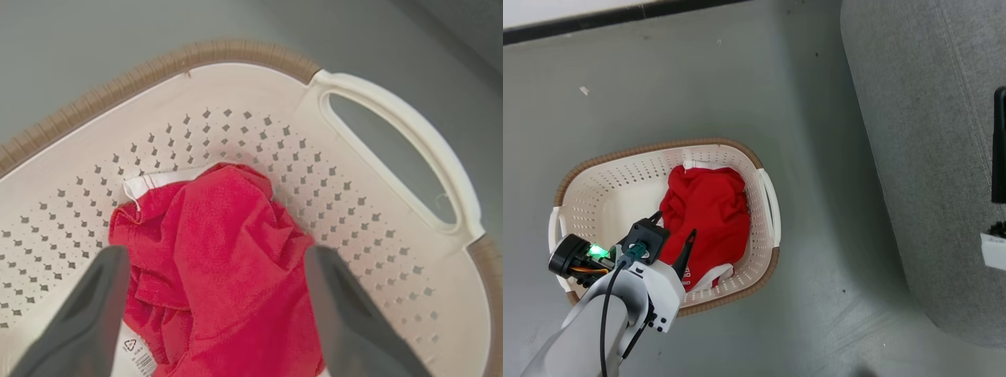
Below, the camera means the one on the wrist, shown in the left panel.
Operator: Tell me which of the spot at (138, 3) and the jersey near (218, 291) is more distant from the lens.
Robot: the spot at (138, 3)
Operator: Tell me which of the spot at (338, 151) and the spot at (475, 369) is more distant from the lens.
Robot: the spot at (338, 151)
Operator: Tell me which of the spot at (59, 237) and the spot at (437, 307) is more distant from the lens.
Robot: the spot at (59, 237)
